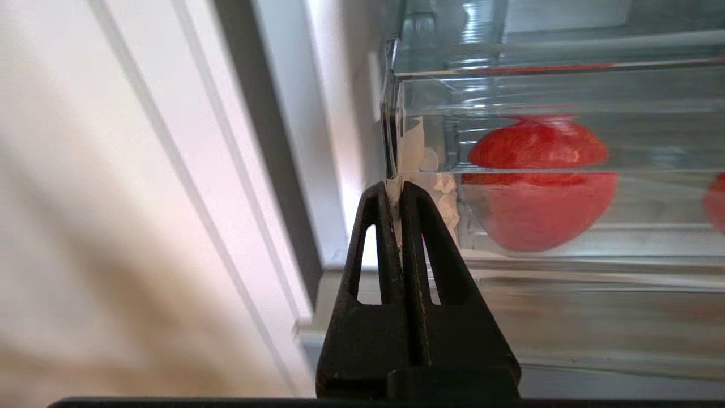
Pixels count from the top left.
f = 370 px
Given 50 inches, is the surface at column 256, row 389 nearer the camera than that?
Yep.

